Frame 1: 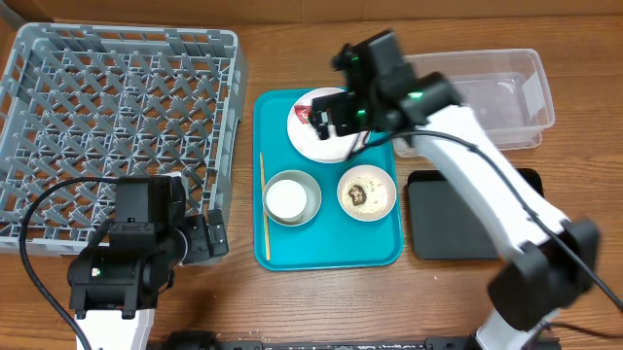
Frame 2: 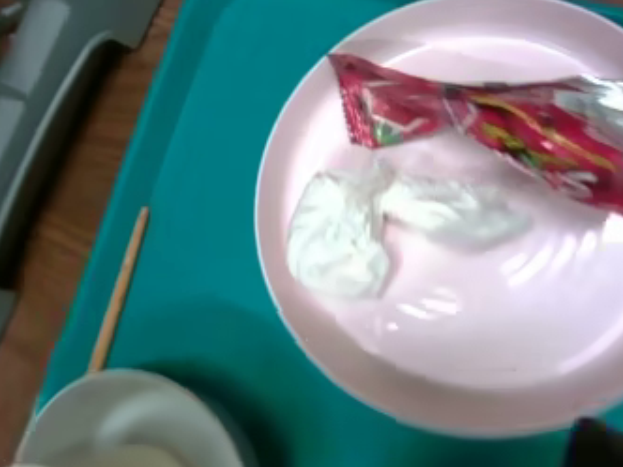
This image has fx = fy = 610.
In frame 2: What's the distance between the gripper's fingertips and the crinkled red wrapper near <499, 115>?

About 18.6 cm from the crinkled red wrapper near <499, 115>.

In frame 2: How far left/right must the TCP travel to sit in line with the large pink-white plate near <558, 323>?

I'd say 11.7 cm right.

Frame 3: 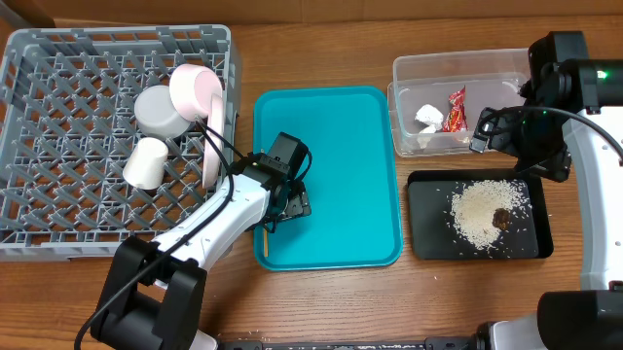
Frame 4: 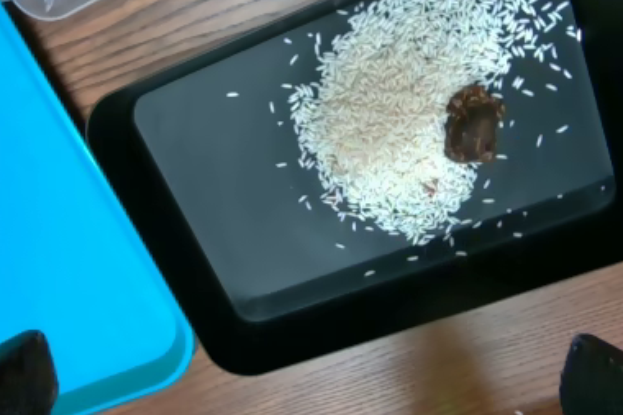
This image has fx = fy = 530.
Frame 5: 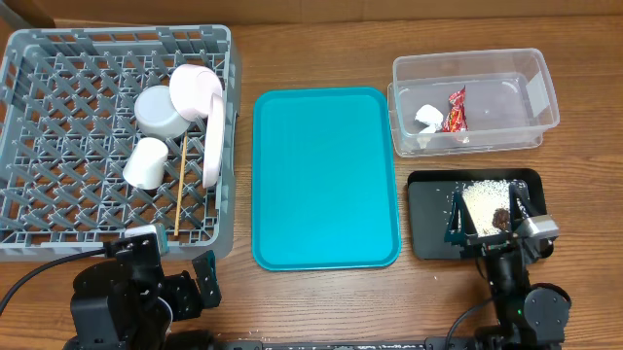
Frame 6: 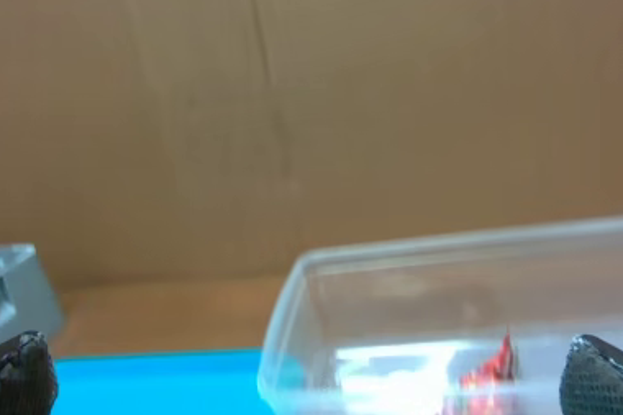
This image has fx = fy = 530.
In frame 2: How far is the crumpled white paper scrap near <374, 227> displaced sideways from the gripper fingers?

Around 4.5 cm right.

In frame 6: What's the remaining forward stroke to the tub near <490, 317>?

Around 30.0 cm forward.

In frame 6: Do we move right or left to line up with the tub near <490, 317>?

My answer: right.

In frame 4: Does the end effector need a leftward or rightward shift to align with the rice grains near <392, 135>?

I'm going with right.

